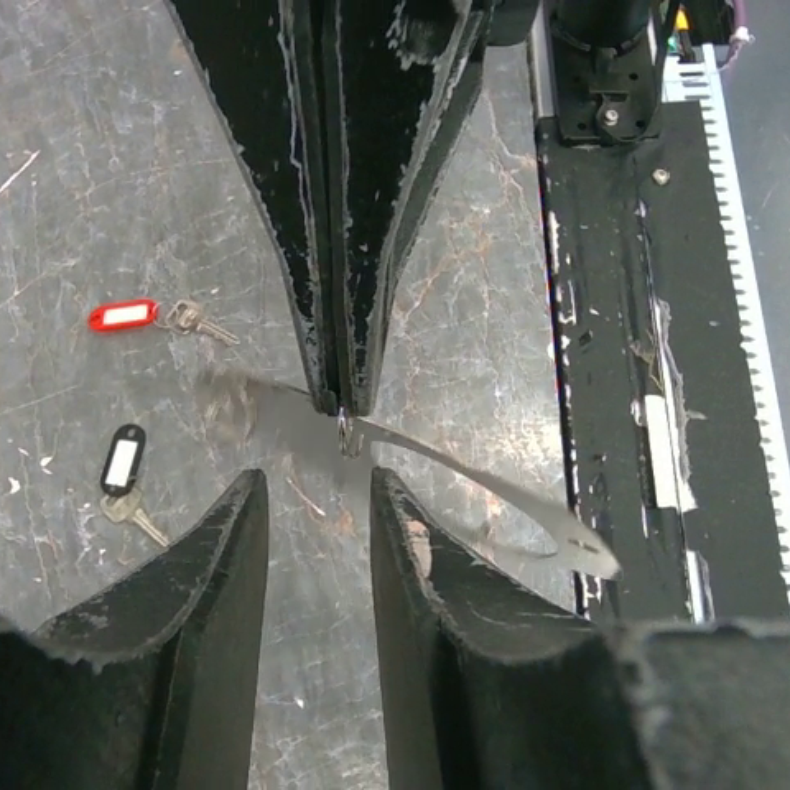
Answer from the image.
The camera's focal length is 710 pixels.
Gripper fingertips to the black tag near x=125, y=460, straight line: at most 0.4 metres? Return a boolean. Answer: True
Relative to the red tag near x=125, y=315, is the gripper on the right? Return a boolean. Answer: True
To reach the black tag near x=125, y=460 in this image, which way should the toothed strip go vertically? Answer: Down.
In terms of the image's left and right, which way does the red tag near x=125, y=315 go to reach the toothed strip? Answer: Right.
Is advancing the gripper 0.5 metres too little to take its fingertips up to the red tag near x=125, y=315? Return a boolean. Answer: False
